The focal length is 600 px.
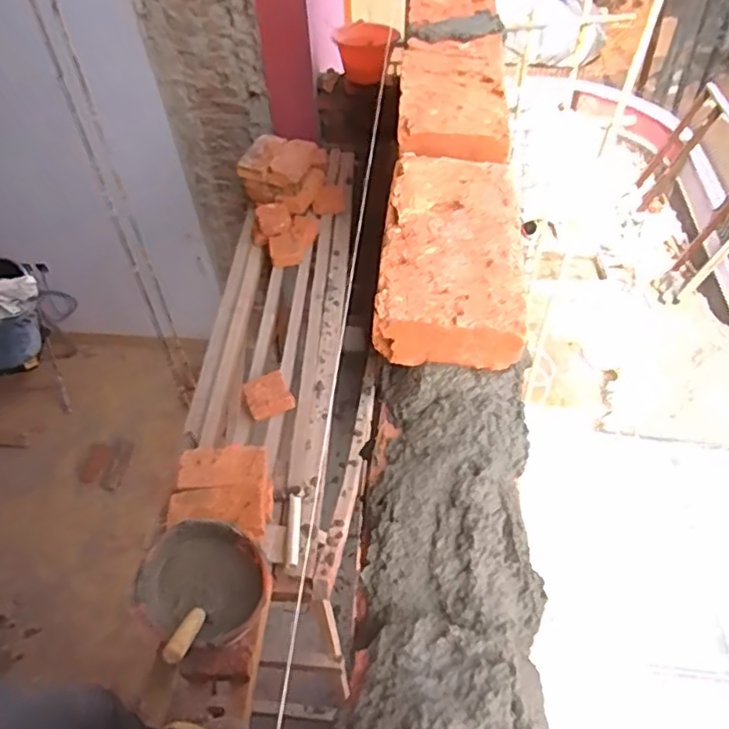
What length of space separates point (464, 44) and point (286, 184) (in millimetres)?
1608

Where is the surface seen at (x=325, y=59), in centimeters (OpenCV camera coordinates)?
(-17.1, -134.9, 266.5)

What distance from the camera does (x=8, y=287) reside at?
1.428 m

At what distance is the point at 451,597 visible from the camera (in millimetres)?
325

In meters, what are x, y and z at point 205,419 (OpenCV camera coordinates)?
(-0.466, 0.162, 1.767)

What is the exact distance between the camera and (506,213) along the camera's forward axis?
0.467 meters

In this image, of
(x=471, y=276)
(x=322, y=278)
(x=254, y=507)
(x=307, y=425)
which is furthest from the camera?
(x=322, y=278)

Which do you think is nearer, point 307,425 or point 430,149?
point 430,149

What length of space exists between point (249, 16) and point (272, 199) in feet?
2.646

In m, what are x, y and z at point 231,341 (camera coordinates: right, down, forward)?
(-0.415, -0.072, 1.880)

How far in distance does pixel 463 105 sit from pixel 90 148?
1878 mm

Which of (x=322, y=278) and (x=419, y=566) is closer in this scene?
(x=419, y=566)

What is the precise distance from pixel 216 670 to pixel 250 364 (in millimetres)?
831

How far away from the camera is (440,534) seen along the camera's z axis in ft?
1.116

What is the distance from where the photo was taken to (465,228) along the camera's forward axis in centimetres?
45.7

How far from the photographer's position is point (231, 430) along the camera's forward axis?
1723 millimetres

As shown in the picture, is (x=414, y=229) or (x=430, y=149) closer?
(x=414, y=229)

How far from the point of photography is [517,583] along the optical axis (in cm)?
34.3

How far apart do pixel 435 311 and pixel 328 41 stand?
2.497 metres

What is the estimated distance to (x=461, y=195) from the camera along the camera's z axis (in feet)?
1.587

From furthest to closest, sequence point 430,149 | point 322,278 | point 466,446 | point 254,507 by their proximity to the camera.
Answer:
1. point 322,278
2. point 254,507
3. point 430,149
4. point 466,446

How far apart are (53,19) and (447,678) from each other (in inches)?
81.92

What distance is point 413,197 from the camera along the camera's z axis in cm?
47.3
